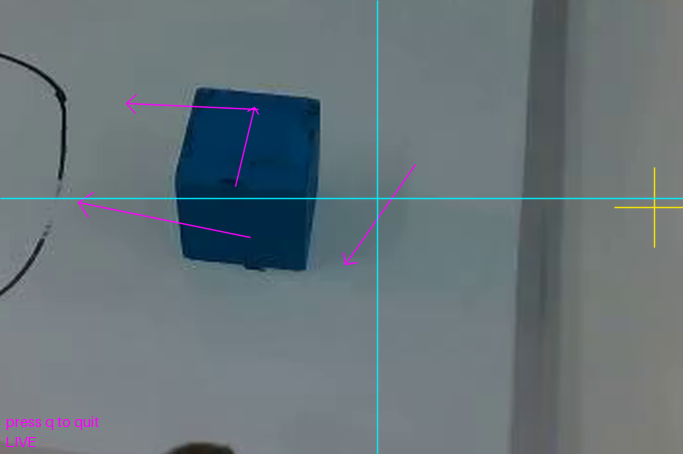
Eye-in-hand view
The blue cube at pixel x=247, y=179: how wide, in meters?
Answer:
0.052 meters.
